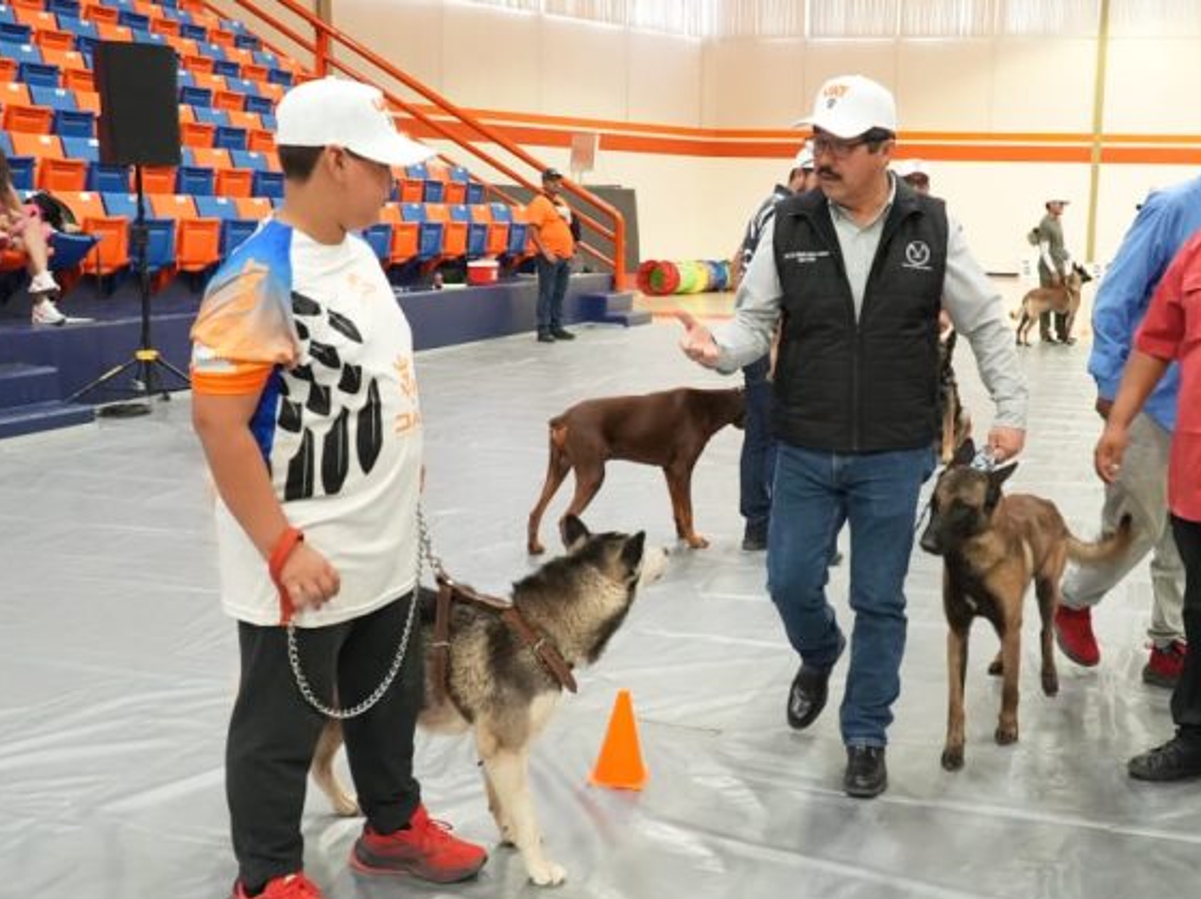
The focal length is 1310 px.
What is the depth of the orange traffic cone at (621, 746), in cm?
364.6
